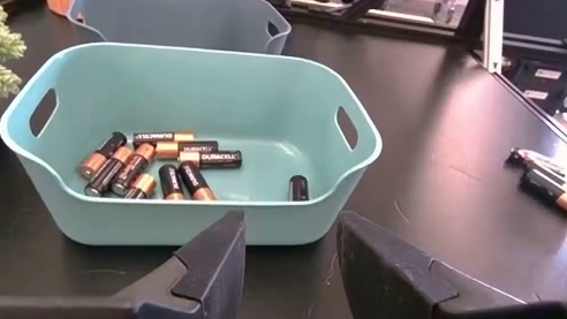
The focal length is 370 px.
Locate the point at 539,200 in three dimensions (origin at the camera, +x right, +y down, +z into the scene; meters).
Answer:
(0.227, 0.037, 0.344)

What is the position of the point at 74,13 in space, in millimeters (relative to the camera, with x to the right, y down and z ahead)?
(-226, -159, 390)

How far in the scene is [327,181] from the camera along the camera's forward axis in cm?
30.4

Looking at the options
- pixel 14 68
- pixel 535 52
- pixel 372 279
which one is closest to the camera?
pixel 372 279

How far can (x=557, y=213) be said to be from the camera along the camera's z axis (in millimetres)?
335

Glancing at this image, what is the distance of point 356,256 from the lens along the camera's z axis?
0.295 ft

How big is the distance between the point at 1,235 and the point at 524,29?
78.1 cm

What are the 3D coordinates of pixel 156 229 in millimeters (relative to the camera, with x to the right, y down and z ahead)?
(-83, 46, 236)

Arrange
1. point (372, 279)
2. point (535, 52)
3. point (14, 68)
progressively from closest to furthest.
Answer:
point (372, 279) < point (14, 68) < point (535, 52)

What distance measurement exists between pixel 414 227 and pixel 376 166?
0.239ft

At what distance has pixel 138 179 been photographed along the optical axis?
0.290 m

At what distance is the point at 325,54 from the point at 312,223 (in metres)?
0.373

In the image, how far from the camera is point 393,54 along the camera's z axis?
1.955ft

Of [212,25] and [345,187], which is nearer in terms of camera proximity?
[345,187]

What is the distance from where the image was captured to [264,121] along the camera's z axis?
1.138ft

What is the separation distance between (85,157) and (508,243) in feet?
1.132

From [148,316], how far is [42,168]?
8.05 inches

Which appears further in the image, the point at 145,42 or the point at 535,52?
the point at 535,52

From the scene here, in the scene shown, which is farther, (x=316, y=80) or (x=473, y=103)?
(x=473, y=103)

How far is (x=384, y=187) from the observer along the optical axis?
0.327 m

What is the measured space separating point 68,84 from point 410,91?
392 millimetres

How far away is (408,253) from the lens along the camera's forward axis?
78 mm

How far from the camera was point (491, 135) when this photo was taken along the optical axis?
0.428 metres
